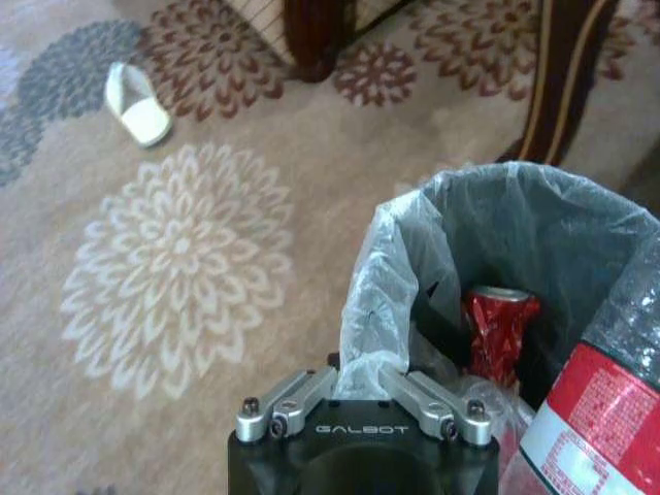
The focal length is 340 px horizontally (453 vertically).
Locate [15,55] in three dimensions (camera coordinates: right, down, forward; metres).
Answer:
(-1.027, -0.472, 1.076)

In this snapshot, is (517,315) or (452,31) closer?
(517,315)

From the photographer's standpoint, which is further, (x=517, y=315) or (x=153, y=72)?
(x=153, y=72)

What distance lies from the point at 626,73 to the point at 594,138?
23.0 centimetres

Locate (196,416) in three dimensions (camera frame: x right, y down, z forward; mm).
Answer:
(-223, 201, 538)

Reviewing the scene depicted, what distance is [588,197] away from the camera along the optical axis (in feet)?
0.700

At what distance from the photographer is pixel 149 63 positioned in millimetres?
1016

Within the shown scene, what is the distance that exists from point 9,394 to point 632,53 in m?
1.459

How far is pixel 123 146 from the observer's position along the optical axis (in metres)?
0.850

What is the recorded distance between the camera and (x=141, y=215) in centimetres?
74.2

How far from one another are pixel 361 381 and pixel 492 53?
97.5 cm

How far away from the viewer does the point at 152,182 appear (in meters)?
0.787

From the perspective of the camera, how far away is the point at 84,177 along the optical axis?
809 millimetres

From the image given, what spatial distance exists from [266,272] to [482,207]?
0.478 meters

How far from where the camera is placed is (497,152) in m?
0.763

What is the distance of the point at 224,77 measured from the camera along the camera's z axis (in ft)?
3.138

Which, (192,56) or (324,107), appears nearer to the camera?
(324,107)

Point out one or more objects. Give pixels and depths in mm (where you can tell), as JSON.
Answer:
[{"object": "table leg", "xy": [315, 36], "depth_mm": 828}, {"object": "red-and-white label", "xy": [592, 422]}, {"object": "thin grey bag", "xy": [485, 222], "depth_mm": 251}, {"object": "white slipper", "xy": [138, 104], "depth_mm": 884}]
